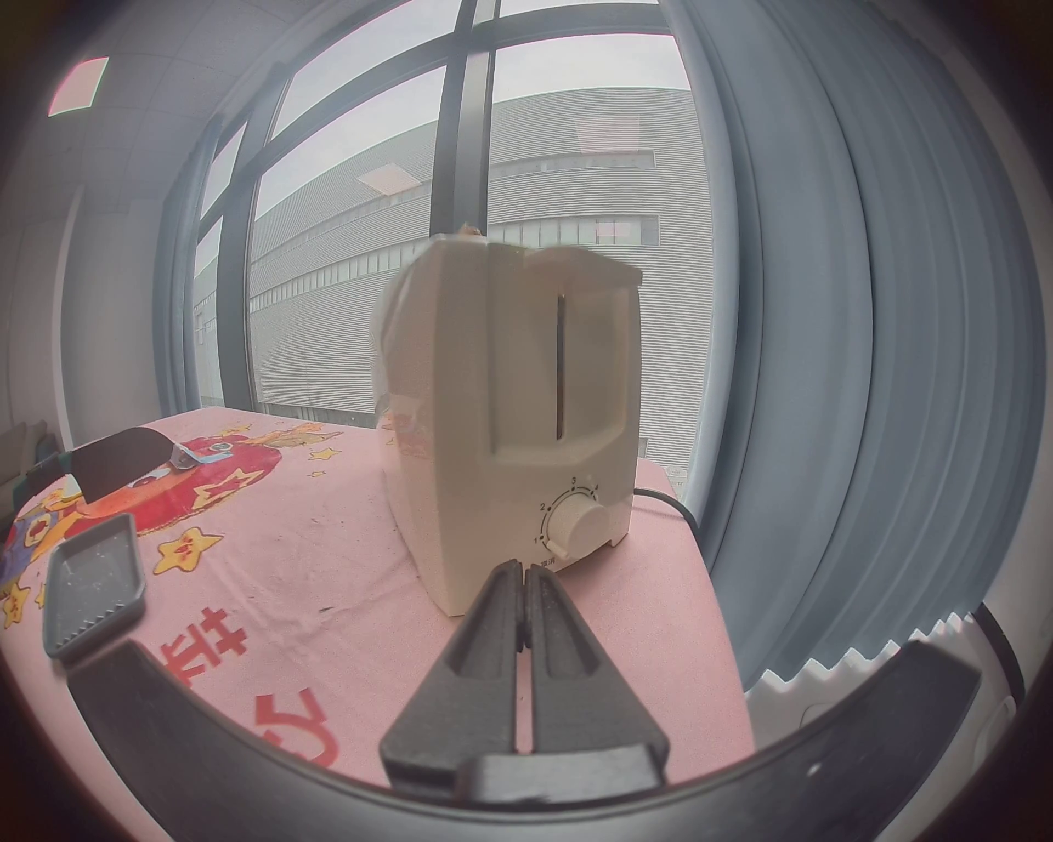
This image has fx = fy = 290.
The toaster at [506, 352] and the knob at [579, 527] sit about 8.3 centimetres from each other.
In reality, the knob is 3.3 centimetres wide.
Of the toaster and the knob, the one with the larger depth is the knob.
